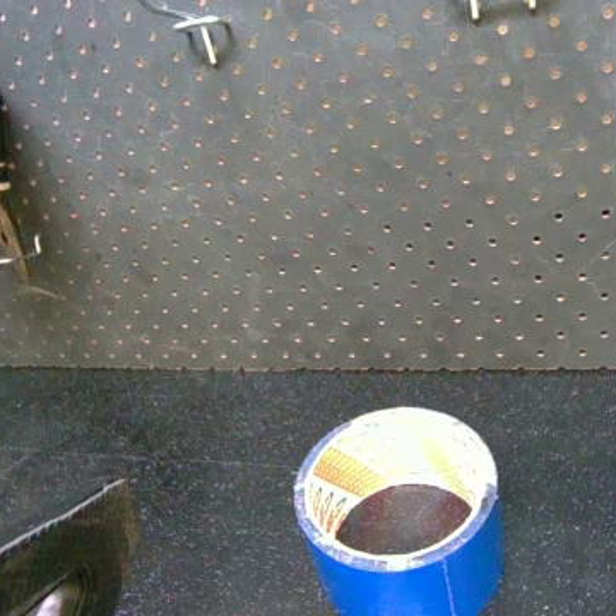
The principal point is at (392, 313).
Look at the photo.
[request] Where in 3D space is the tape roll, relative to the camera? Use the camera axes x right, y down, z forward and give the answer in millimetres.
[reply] (3, 88, 301)
